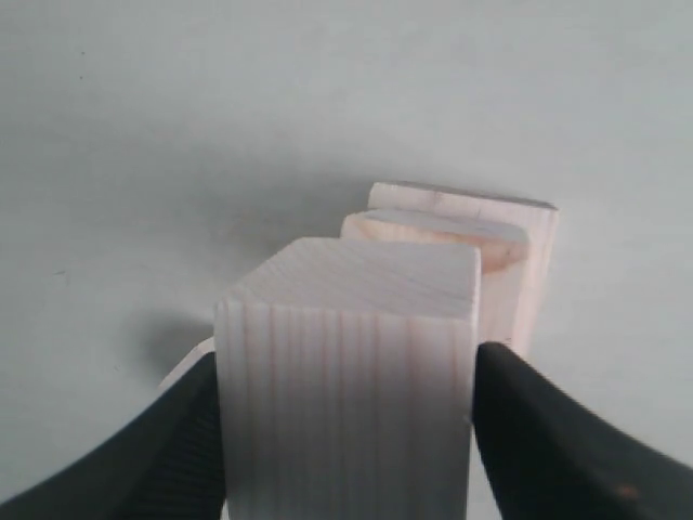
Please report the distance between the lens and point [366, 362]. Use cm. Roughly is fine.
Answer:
9 centimetres
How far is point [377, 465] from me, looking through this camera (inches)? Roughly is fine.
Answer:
4 inches
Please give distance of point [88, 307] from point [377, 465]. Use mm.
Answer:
352 millimetres
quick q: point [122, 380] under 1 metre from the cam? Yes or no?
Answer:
Yes
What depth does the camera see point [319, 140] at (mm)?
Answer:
326 millimetres
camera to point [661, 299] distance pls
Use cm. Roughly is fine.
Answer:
28 centimetres
